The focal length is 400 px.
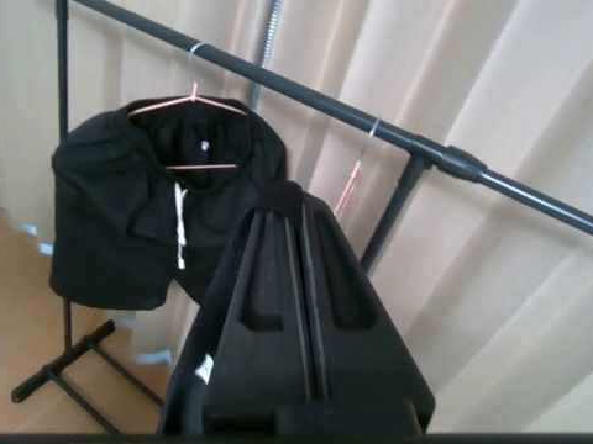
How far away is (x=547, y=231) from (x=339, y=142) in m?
0.372

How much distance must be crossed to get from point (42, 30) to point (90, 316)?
99.4cm

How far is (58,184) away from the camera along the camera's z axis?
61.5 cm

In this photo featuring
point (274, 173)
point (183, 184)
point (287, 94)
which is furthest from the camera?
point (274, 173)

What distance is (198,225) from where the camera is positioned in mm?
752

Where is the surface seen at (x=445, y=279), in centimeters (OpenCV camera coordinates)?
(30.3, 11.8, 84.8)

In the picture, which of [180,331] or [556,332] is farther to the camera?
[180,331]

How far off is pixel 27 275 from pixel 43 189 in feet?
1.254

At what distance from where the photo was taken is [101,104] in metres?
1.097

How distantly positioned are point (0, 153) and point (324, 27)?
4.773ft

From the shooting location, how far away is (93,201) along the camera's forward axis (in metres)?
0.630

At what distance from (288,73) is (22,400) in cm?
126.5

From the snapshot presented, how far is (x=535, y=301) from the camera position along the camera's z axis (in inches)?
27.82

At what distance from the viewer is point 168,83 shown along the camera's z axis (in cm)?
91.1

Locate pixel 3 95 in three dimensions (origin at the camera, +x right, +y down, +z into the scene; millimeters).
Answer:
(-1029, -446, 1311)

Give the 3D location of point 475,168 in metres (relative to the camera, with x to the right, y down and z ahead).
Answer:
(0.210, -0.064, 0.494)

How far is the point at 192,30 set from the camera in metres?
0.827

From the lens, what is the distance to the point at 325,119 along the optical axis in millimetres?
778

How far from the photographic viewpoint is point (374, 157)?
2.562ft

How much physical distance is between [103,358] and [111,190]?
0.981 m

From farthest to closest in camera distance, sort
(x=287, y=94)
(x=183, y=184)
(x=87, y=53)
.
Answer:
(x=87, y=53)
(x=183, y=184)
(x=287, y=94)

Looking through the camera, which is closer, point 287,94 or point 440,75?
point 287,94

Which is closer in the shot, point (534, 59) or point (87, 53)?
point (534, 59)
